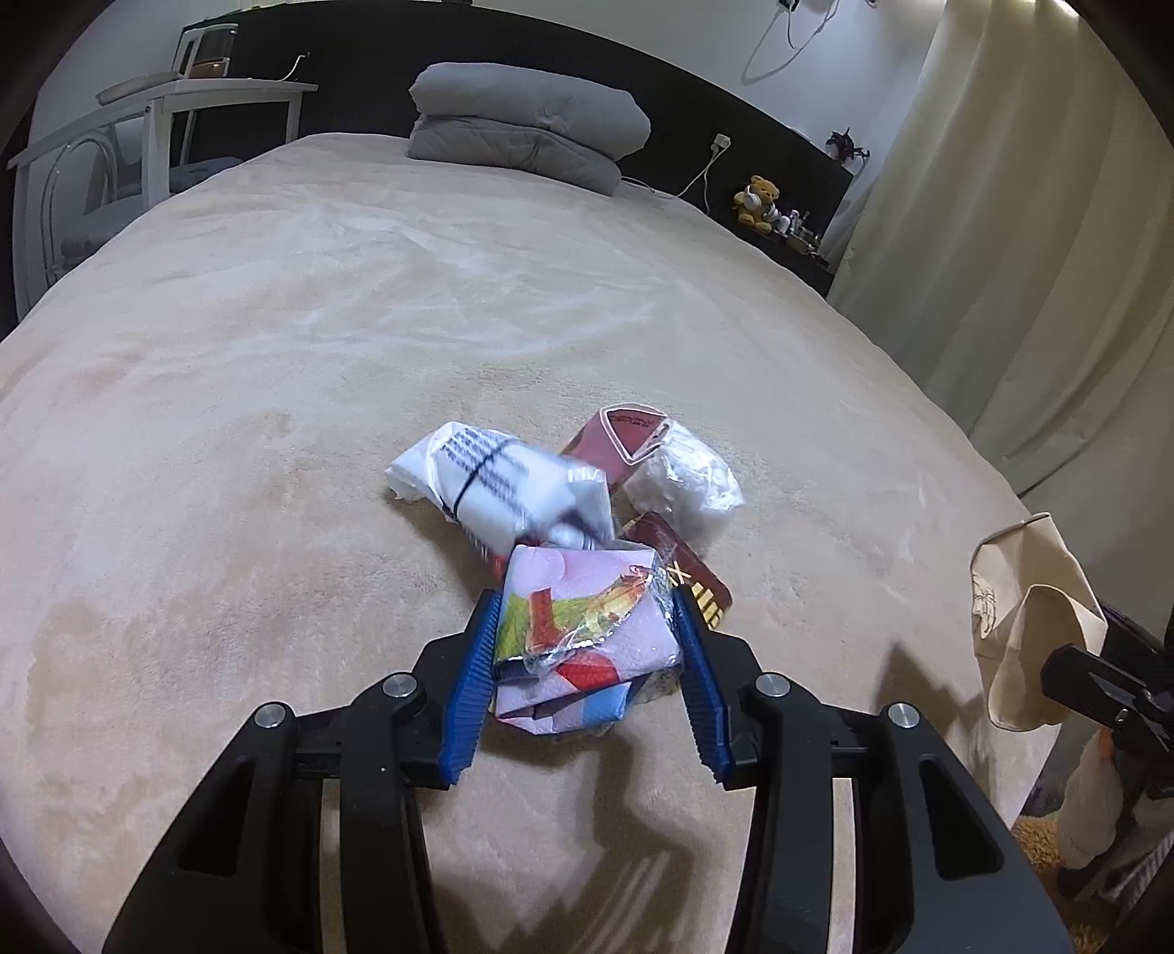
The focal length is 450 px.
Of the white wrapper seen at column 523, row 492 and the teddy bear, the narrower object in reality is the white wrapper.
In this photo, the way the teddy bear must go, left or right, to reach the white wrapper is left.
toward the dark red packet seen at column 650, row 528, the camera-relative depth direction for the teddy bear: closer
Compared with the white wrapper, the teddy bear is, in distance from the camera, farther.
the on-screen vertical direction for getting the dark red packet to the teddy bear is up
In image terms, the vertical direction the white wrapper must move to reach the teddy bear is up.
